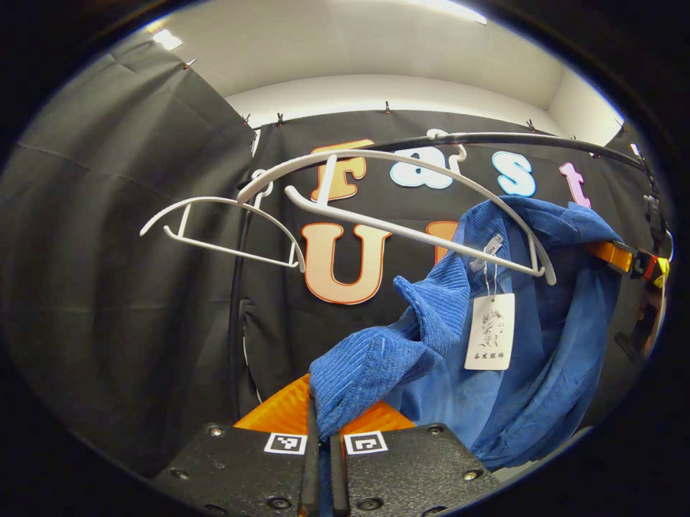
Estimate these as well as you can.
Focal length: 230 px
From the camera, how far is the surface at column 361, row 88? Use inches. It's roughly 53.0in from the lens.
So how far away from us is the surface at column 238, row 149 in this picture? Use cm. Roughly 82.0cm.
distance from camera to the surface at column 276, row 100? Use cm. Its depth is about 147.0cm.
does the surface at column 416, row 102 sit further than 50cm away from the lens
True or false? true
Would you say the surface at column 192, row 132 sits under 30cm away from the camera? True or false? false
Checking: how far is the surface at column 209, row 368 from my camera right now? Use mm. About 617mm.
